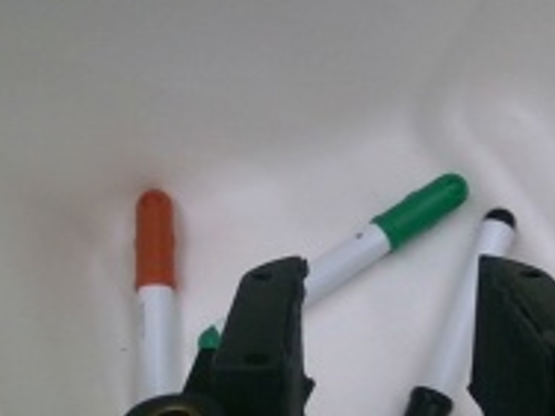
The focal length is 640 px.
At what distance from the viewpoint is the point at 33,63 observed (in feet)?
0.716

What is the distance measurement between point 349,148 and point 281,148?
0.032m

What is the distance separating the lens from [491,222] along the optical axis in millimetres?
273

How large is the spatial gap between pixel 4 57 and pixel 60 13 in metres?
0.023

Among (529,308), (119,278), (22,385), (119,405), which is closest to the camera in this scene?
(529,308)

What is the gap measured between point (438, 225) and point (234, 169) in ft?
0.308

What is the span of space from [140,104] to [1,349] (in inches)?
3.90

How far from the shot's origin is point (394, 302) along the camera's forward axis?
26.5 cm

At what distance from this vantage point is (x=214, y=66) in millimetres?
244

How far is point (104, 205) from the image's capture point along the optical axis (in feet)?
0.907

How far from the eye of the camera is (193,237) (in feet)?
0.946

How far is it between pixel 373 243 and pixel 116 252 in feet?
0.364

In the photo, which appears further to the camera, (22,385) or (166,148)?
(166,148)

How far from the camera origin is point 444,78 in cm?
29.3

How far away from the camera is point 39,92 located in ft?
0.746

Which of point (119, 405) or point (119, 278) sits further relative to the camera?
point (119, 278)

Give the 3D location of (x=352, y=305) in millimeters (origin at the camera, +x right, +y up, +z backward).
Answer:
(32, -41, -267)

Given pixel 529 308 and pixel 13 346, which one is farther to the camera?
pixel 13 346

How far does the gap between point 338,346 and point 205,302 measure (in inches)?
2.34

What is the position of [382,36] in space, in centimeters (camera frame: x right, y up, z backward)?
(4.3, 6.9, -26.3)

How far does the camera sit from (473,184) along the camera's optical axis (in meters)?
0.291

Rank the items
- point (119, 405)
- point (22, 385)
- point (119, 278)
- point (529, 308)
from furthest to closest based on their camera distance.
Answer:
point (119, 278), point (119, 405), point (22, 385), point (529, 308)

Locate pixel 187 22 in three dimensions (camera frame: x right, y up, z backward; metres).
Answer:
(-0.029, 0.062, -0.225)
